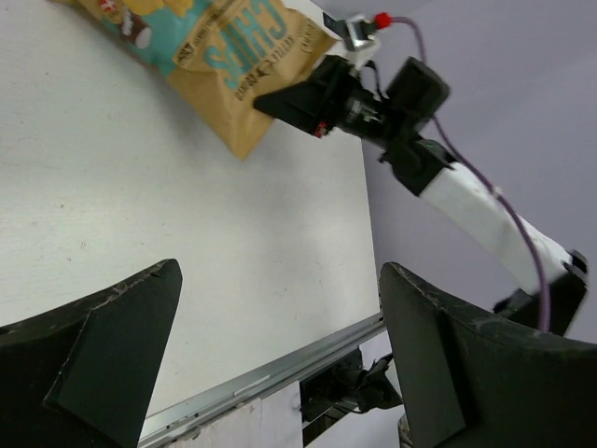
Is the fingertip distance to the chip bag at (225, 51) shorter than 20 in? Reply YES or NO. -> YES
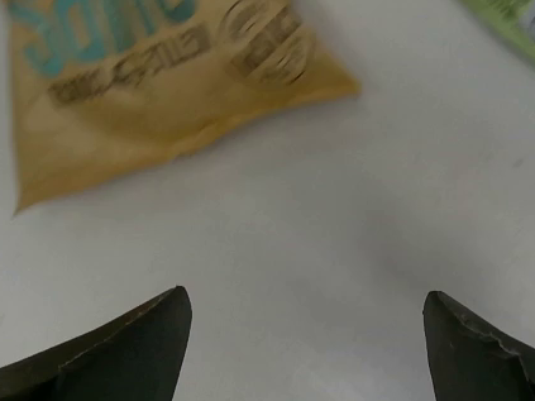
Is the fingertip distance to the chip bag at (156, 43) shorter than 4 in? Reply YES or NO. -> NO
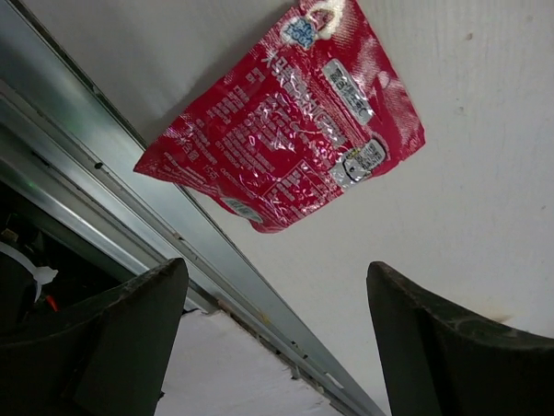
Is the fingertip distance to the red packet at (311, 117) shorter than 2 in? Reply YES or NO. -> NO
